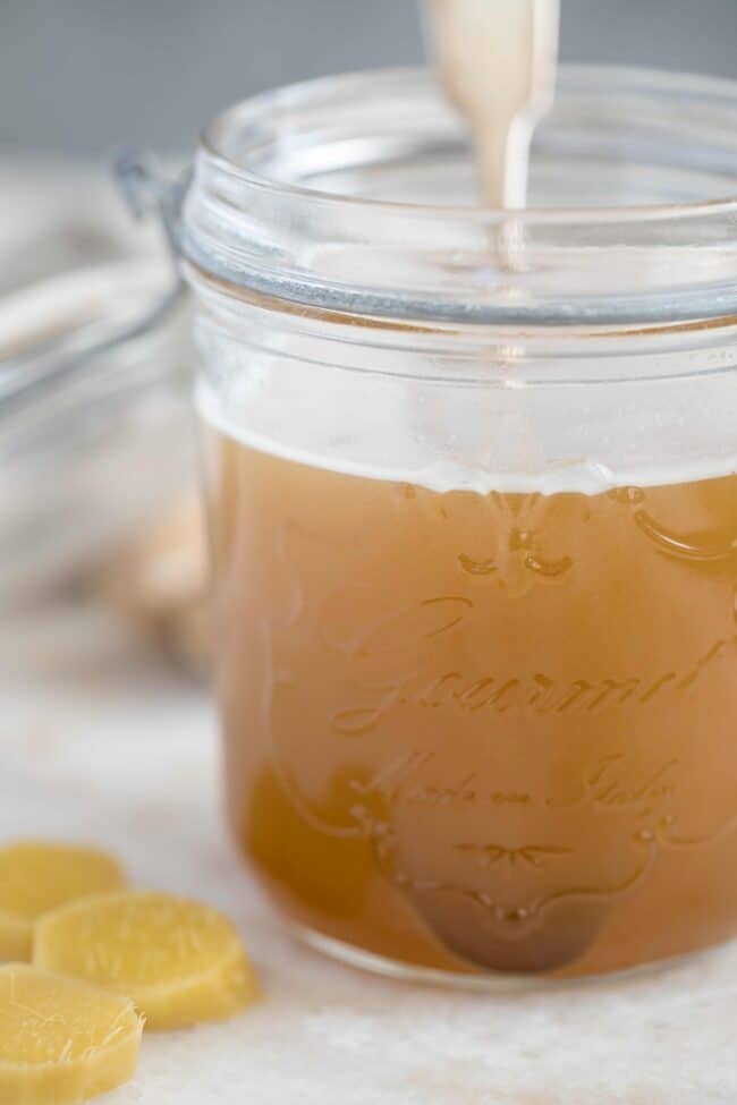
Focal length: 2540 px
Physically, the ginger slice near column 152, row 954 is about 3.3 centimeters in length.
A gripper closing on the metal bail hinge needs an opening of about 1.1 centimeters.
